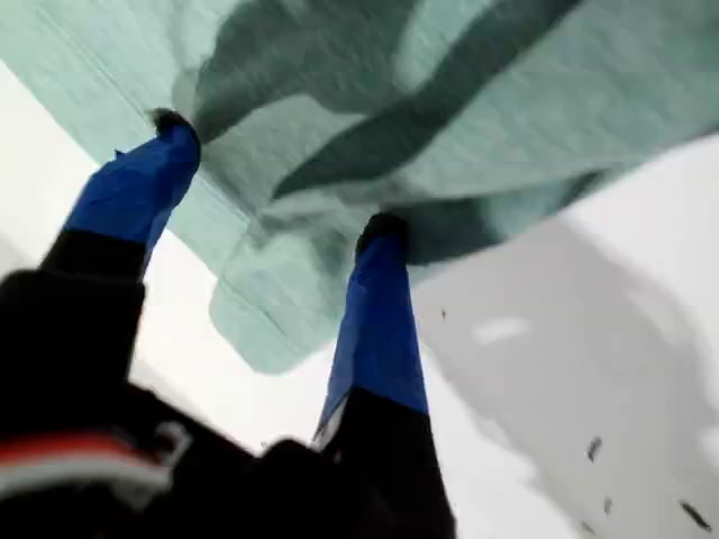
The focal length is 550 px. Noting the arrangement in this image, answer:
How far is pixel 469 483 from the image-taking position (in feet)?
0.71

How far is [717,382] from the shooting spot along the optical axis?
14.7cm

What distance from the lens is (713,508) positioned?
176mm

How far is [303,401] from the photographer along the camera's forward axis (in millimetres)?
229

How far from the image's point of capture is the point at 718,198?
12.0cm

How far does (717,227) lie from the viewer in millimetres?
123

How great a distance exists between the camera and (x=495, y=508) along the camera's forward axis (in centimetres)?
22.1
